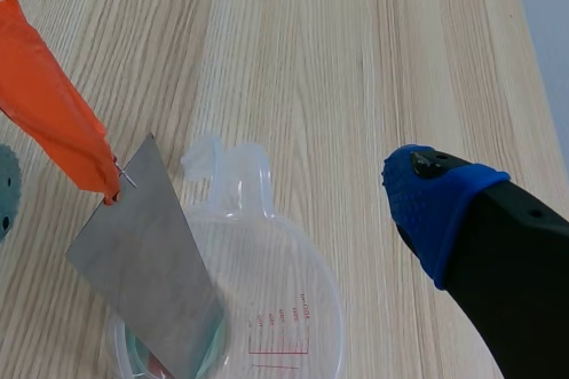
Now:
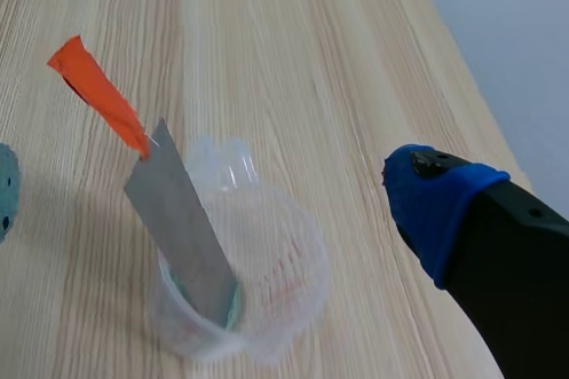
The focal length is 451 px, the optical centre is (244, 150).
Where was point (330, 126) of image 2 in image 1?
[370, 122]
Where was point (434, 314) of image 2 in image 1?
[447, 375]
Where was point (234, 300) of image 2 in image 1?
[215, 335]
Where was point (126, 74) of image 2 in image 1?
[134, 18]
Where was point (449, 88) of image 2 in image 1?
[515, 94]
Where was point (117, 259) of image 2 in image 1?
hidden
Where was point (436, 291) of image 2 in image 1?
[455, 347]
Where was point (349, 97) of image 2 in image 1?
[399, 89]
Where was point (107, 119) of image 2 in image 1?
[43, 149]
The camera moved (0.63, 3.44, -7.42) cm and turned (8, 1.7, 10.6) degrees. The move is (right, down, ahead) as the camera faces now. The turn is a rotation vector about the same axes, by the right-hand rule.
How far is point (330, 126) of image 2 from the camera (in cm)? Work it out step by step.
In image 1: (370, 122)
Lens distortion: small
Without the rotation = (370, 122) rotated by (-8, -1.7, -10.6) degrees = (354, 163)
Shift in y = 163 - 126 = 37 px
Pixels from centre = 163 - 150 = 13 px
Depth = (focal length * move down - pixels from centre * move ahead) / shift = (451 * 3.44 - 13 * (-7.42)) / 37 = (1551.44 - (-96.46)) / 37 = 1647.9 / 37 = 44.5 cm
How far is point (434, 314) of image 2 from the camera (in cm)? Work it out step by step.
In image 1: (447, 375)
Lens distortion: small
Without the rotation = (447, 375) rotated by (-8, -1.7, -10.6) degrees = (492, 411)
Shift in y = 411 - 314 = 97 px
Pixels from centre = 411 - 150 = 261 px
Depth = (focal length * move down - pixels from centre * move ahead) / shift = (451 * 3.44 - 261 * (-7.42)) / 97 = (1551.44 - (-1936.62)) / 97 = 3488.06 / 97 = 36.0 cm
